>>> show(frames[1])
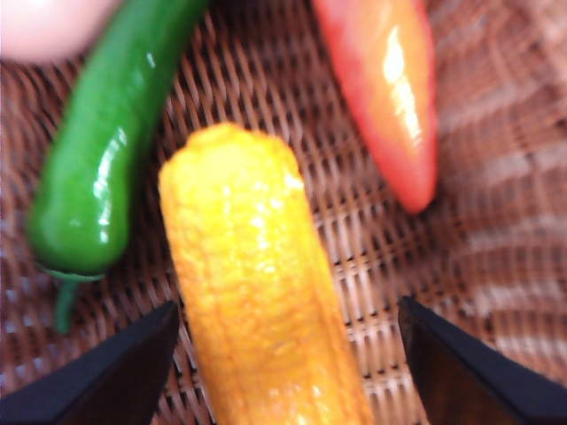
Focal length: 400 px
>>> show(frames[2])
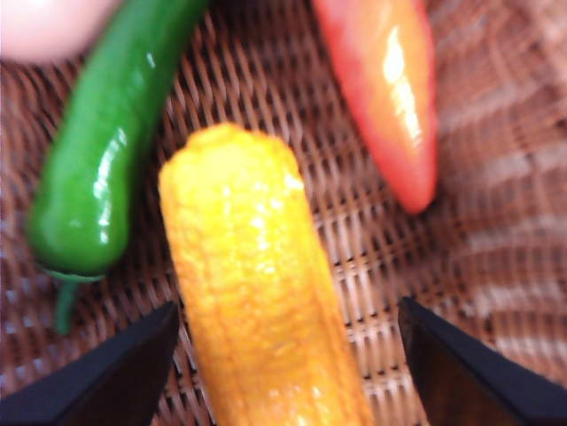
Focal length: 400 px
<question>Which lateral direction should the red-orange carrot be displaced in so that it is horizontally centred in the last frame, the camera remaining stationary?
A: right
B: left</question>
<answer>B: left</answer>
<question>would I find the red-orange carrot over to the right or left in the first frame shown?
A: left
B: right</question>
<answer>B: right</answer>
